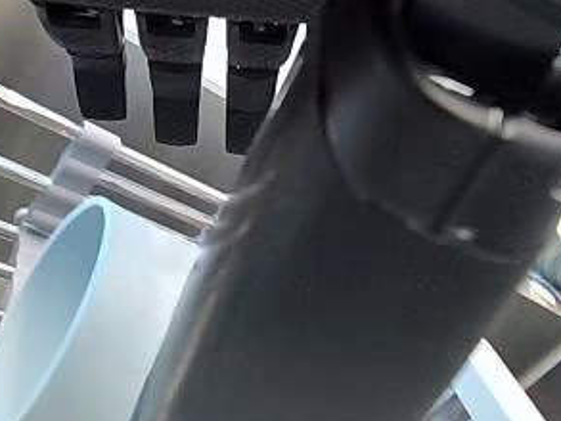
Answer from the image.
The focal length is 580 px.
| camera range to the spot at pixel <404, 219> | 5.8cm |
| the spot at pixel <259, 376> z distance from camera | 7.1cm |
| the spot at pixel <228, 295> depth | 6.9cm |
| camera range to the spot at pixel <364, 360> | 6.7cm |
